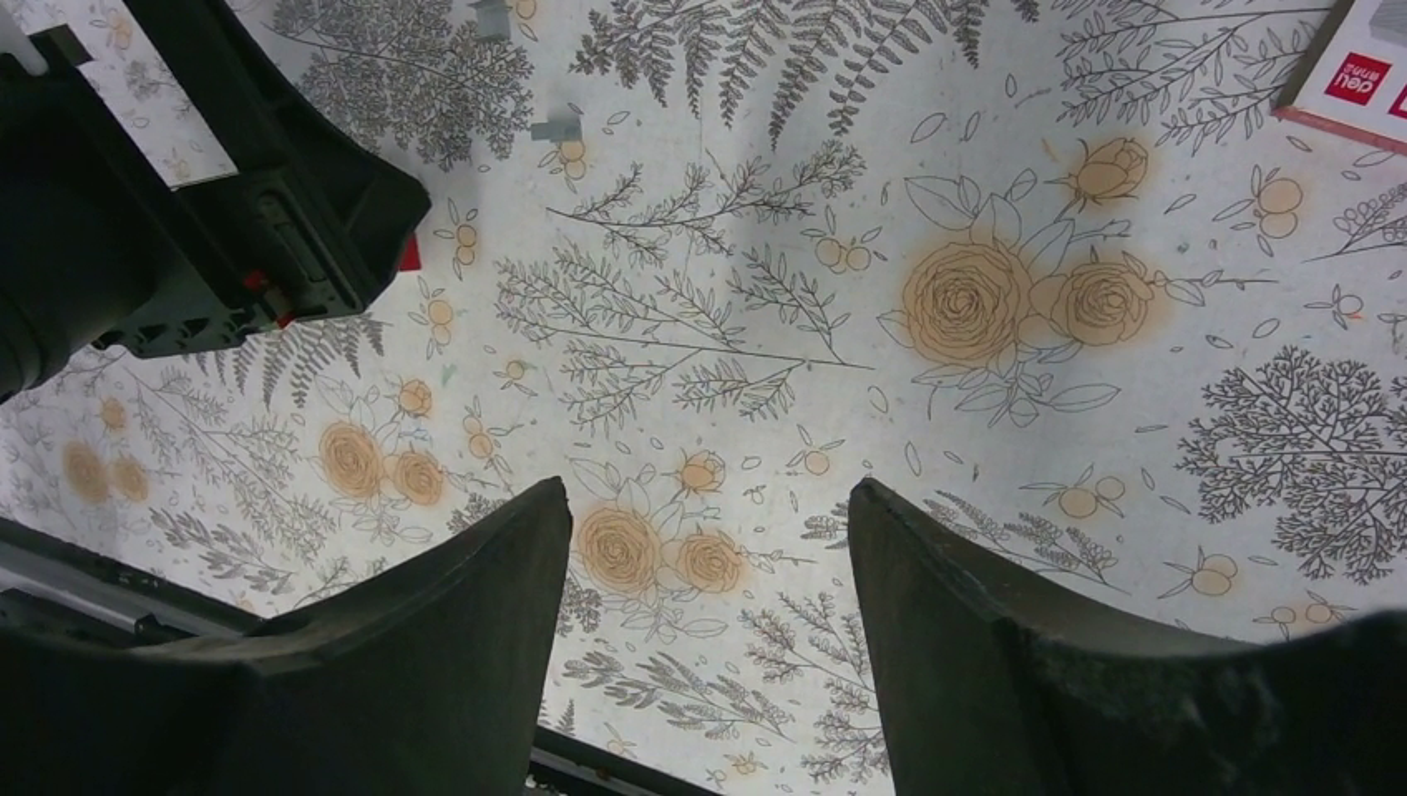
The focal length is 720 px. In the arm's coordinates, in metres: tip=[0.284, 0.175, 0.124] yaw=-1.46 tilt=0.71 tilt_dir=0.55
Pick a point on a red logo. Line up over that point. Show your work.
Red logo: at (1353, 75)
Spot straight below the gripper: (827, 379)
Gap right in the image ≈ 0.134 m
Gap up in the image ≈ 0.090 m
Image right, in the arm's axes = (cos(yaw), sin(yaw)) = (cos(-1.46), sin(-1.46)) = (0.111, -0.994)
Image up, in the arm's axes = (-sin(yaw), cos(yaw)) = (0.994, 0.111)
Move = gap right × image right + gap up × image up = 0.134 × (0.111, -0.994) + 0.090 × (0.994, 0.111) = (0.104, -0.123) m
Goal = tip + move = (0.284, 0.175) + (0.104, -0.123) = (0.388, 0.052) m
Length of the move = √(0.104² + (-0.123)²) = 0.161 m
Lined up before the move (within 0.02 m)? 0.161 ≥ 0.02, so no
